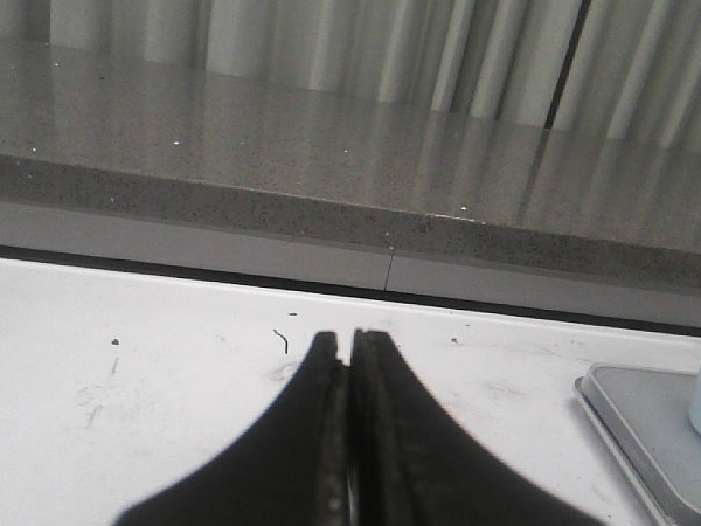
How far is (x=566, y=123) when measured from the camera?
3.700 ft

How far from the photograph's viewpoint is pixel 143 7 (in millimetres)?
1003

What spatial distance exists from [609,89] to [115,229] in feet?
3.237

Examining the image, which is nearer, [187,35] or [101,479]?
[101,479]

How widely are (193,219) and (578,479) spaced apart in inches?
14.37

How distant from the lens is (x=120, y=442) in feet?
1.133

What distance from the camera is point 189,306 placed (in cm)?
49.1

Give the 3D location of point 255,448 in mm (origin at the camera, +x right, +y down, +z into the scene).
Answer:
(-12, 24, 76)

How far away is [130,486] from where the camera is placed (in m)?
0.318

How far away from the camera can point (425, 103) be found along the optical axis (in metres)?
1.109

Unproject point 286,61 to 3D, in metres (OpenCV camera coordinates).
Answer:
(-0.122, -0.386, 1.087)

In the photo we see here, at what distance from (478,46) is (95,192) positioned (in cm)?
82.2

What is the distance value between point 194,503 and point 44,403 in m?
0.353

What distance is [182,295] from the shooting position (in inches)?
19.95

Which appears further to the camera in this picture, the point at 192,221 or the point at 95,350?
the point at 192,221

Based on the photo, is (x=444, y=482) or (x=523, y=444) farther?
(x=523, y=444)

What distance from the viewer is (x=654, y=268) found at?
1.832 ft

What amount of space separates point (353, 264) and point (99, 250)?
231mm

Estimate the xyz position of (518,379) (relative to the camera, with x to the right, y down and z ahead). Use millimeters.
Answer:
(138, 95, 475)

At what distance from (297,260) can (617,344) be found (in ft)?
1.047

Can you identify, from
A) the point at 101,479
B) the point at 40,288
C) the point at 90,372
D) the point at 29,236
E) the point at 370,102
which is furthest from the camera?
the point at 370,102

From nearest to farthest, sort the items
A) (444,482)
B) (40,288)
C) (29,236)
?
(444,482)
(40,288)
(29,236)

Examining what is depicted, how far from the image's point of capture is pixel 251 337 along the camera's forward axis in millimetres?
466
